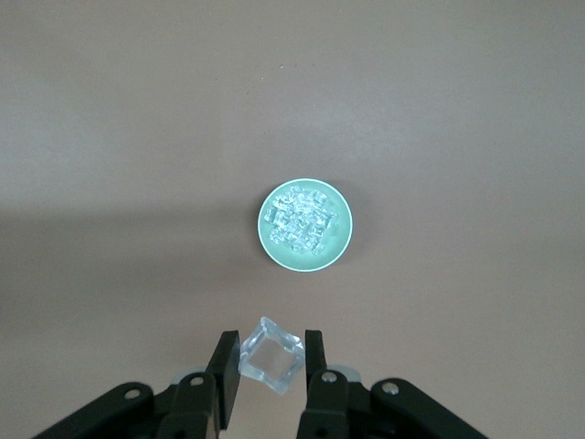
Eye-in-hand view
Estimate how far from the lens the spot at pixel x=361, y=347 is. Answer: 59.1 cm
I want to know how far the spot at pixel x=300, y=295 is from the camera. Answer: 57.6 cm
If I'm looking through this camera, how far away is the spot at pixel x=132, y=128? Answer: 53.4 cm
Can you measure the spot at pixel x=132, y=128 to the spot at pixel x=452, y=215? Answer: 51.3 cm
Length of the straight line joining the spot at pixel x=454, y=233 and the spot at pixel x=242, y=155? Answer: 35.5 cm
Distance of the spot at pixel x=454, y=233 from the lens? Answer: 56.1 cm
